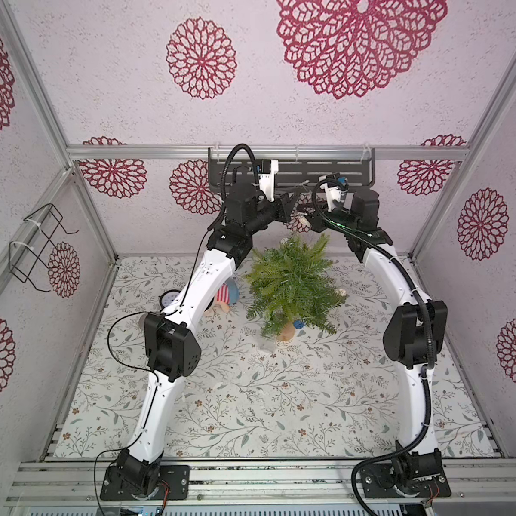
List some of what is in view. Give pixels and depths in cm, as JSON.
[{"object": "small green christmas tree", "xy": [291, 283], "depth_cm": 76.4}, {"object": "clear battery box", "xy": [262, 343], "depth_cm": 96.2}]
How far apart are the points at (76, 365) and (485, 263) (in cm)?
126.7
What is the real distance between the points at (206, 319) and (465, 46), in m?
0.993
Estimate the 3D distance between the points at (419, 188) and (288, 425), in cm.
86.3
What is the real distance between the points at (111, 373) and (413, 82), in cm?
113.8
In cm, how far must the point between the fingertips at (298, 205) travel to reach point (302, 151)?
16.8
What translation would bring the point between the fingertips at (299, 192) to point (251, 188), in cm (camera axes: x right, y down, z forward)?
-12.0, 3.1, -14.0
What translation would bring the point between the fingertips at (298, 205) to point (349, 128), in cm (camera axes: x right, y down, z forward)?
14.8, -22.0, 0.6
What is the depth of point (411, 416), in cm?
64.8
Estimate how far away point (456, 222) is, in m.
1.051
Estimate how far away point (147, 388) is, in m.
0.636
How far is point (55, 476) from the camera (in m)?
0.795
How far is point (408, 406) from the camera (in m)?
0.650
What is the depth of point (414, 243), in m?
1.244
